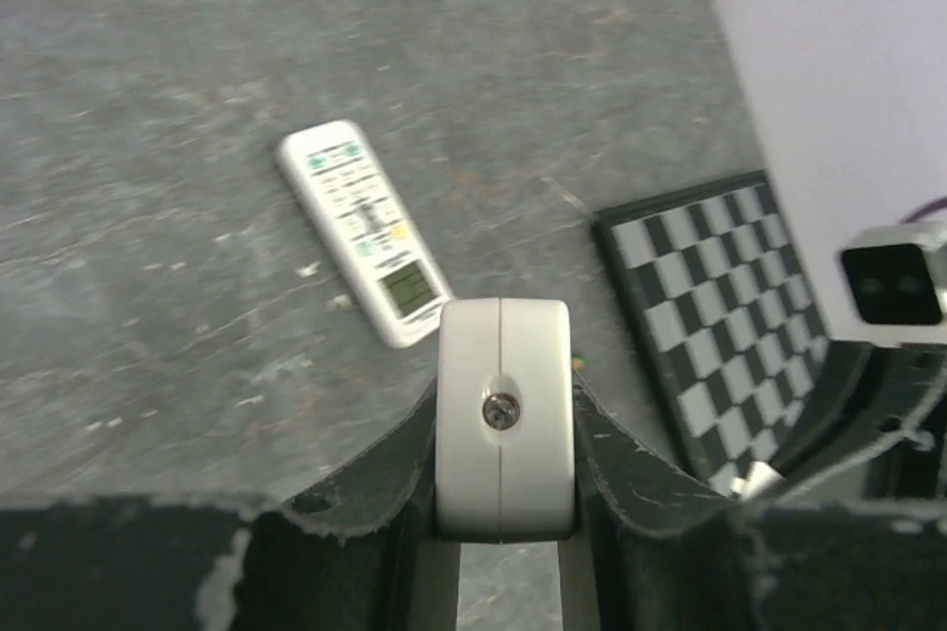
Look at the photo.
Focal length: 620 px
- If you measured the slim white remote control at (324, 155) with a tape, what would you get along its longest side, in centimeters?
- 12.9 cm.
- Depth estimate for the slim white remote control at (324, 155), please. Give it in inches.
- 13.4 in.
